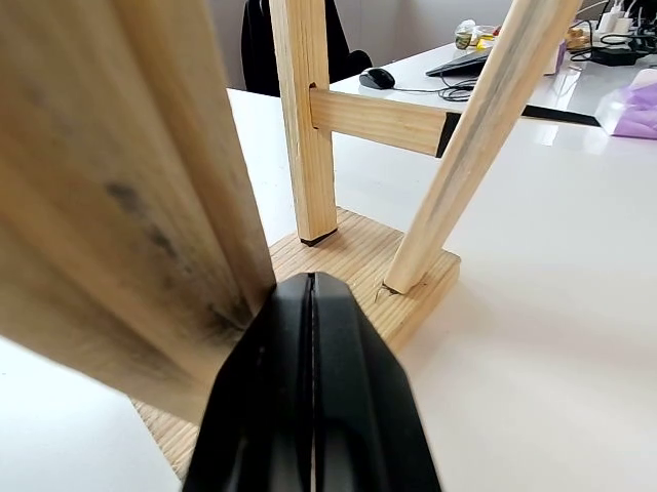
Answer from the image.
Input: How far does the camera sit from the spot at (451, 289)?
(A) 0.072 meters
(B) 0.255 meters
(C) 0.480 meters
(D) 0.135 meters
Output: B
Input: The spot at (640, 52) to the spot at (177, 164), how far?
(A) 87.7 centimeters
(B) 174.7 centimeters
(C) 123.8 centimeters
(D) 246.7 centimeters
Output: C
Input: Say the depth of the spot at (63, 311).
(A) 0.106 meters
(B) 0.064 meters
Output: B
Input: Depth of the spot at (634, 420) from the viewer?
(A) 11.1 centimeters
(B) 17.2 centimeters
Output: B
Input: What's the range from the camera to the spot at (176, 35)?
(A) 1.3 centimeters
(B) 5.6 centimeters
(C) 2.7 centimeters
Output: B
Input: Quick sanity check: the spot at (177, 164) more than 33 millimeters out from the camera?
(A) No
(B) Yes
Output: B
